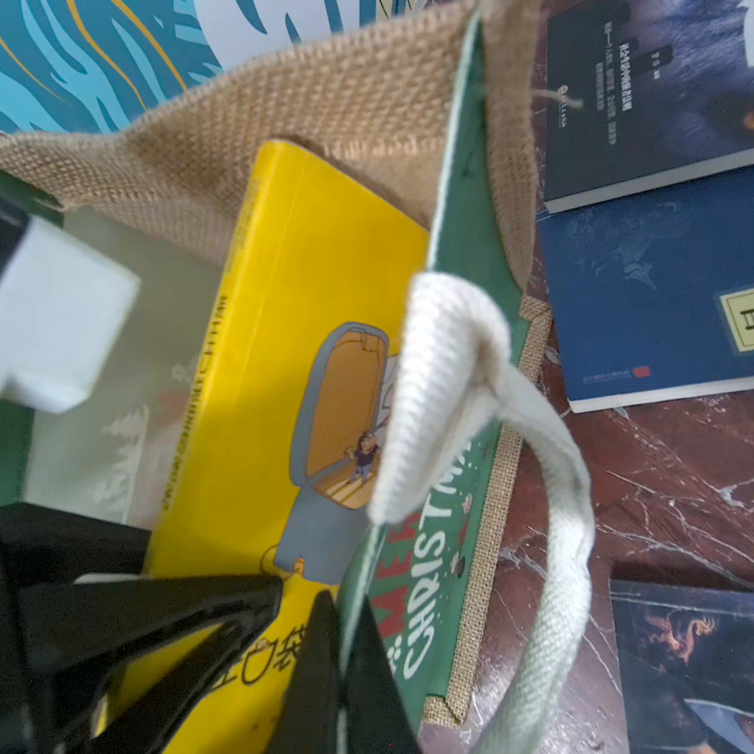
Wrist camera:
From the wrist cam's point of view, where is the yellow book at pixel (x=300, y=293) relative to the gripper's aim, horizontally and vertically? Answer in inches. Left: 0.4 inches; up: 2.1 inches
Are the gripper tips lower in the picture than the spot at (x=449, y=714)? No
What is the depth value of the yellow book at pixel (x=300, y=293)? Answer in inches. Approx. 4.5 inches
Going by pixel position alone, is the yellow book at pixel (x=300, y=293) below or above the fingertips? Above
